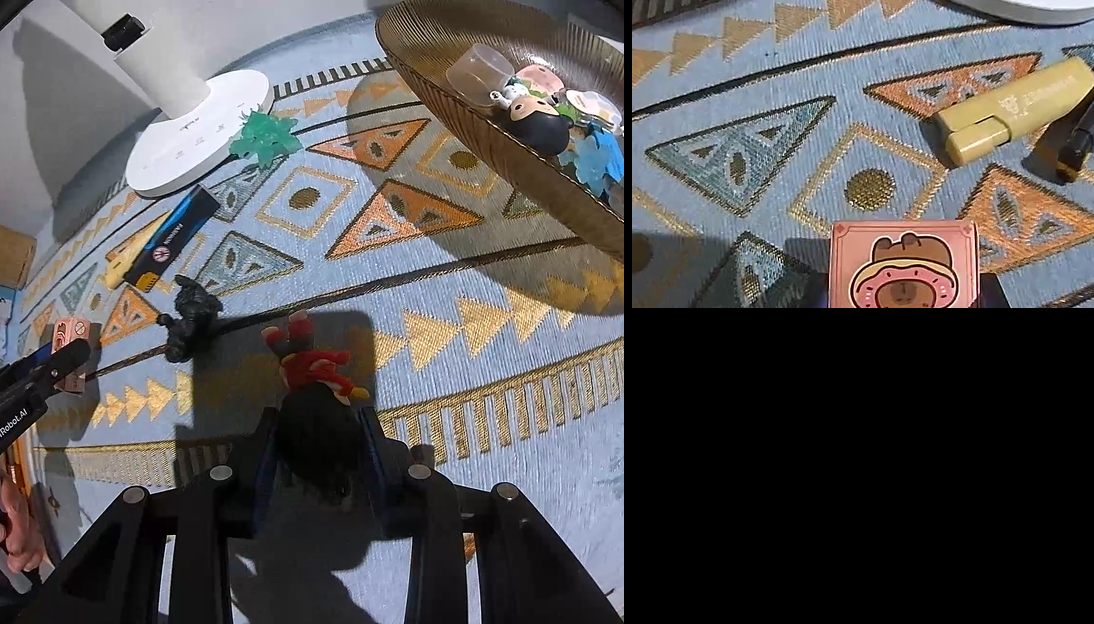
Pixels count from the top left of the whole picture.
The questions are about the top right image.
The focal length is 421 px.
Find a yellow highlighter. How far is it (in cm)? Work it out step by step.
Position in the image: (1014, 113)
Edges: (1007, 82), (1030, 133)
Span in pixels = sqrt((1030 - 1007)^2 + (133 - 82)^2) = 56 px
True span: about 2.3 cm
Depth = focal length * true span / span in pixels = 421 * 2.3 / 56 = 17.3 cm
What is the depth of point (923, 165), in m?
0.165
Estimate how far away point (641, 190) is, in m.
0.154
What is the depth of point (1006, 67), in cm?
18.6
